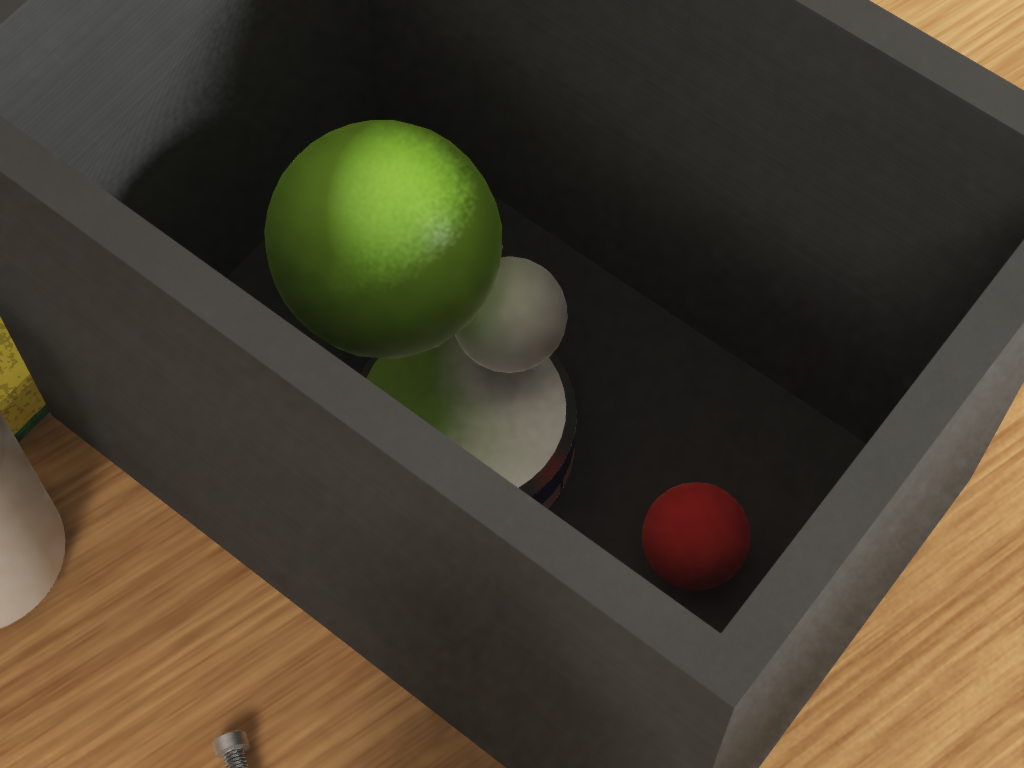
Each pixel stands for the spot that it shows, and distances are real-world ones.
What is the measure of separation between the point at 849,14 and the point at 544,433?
20.8 cm

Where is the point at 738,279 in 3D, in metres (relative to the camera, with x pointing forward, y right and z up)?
(0.679, 0.085, 0.039)

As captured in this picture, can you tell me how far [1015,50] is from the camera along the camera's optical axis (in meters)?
0.798

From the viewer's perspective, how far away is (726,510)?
2.154 ft

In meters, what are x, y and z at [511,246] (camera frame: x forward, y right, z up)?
(0.750, 0.000, 0.057)

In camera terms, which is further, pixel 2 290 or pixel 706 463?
pixel 706 463

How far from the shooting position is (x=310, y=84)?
708mm

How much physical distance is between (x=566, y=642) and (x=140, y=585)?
0.823 feet

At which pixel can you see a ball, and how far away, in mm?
[696,536], 650 mm

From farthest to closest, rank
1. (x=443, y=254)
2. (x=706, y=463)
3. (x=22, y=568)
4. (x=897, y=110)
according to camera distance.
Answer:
(x=706, y=463) → (x=22, y=568) → (x=443, y=254) → (x=897, y=110)

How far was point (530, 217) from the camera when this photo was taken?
0.754 meters

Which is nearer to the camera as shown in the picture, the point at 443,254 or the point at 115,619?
the point at 443,254

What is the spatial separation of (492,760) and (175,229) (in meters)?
0.230

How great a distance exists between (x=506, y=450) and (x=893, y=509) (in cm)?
21.0

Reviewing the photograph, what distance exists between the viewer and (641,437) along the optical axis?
71.0 cm

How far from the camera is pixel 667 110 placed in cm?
62.5

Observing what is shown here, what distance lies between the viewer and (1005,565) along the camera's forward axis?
689 mm

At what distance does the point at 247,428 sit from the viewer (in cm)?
54.0
